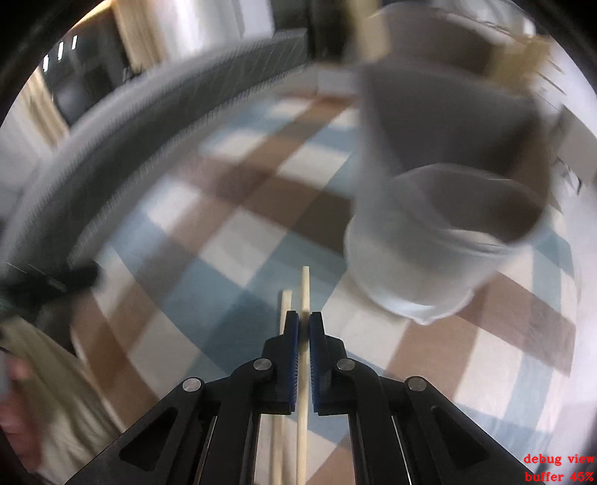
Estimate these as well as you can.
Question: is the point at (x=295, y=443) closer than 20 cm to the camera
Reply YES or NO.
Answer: YES.

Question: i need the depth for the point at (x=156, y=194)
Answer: 26.5 cm.

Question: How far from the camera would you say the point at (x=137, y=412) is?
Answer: 13.3 cm.

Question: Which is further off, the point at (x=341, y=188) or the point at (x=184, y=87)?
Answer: The point at (x=184, y=87).

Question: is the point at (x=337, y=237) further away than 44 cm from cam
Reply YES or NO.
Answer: NO.

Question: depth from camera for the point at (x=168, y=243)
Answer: 21.9 cm.

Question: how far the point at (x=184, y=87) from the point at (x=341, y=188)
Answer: 58.2 cm.

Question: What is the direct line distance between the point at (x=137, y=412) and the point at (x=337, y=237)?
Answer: 25.3 cm.

